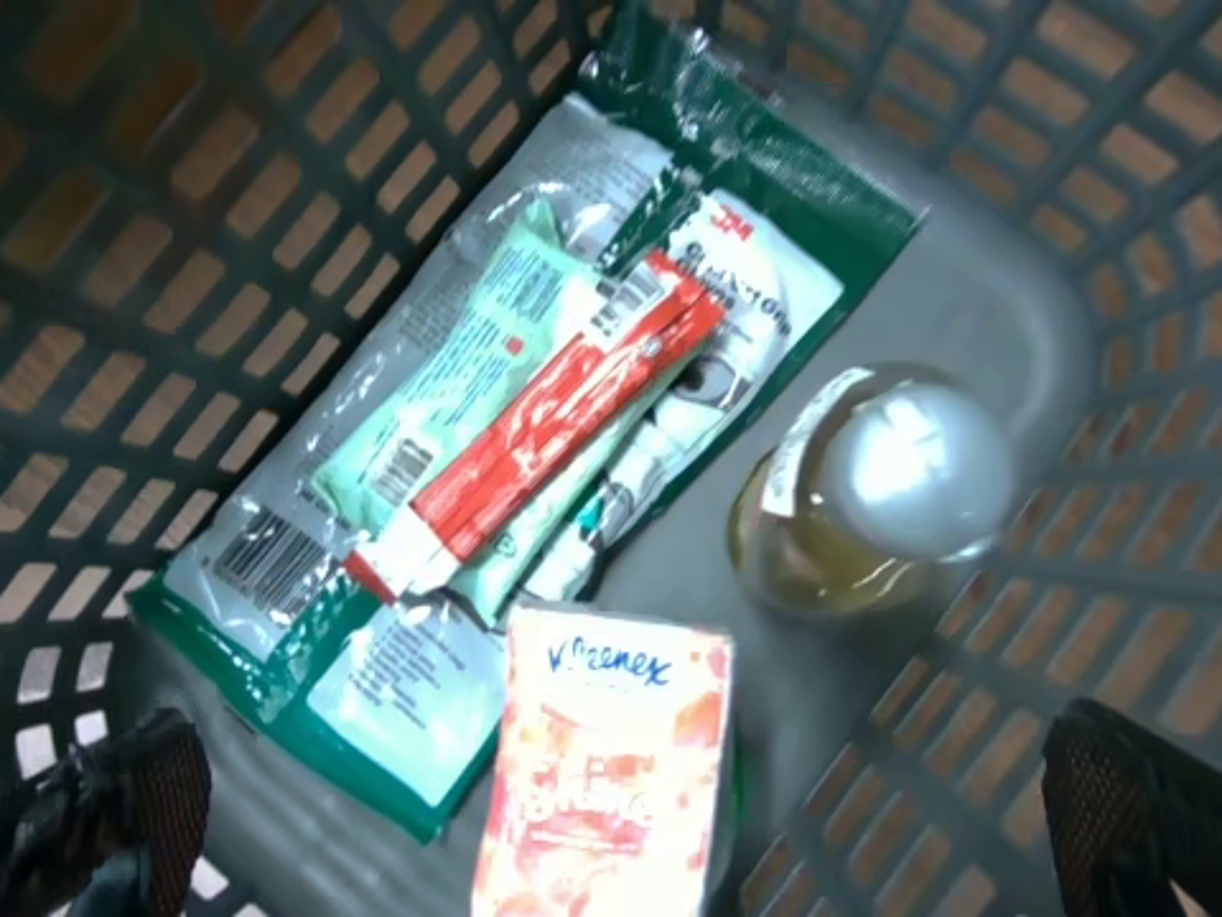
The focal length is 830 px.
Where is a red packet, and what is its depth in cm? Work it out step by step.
Position in the image: (599, 841)
Edges: (496, 757), (718, 787)
Span in the image = √((718 - 496)² + (787 - 757)²) = 224 px
Actual span ≈ 4.8 cm
Depth = focal length · actual span / span in the image = 830 · 4.8 / 224 = 17.8 cm
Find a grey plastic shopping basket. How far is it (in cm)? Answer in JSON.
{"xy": [141, 187], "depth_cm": 20.5}
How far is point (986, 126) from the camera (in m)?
0.262
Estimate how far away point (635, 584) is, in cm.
29.7
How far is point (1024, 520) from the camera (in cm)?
27.5
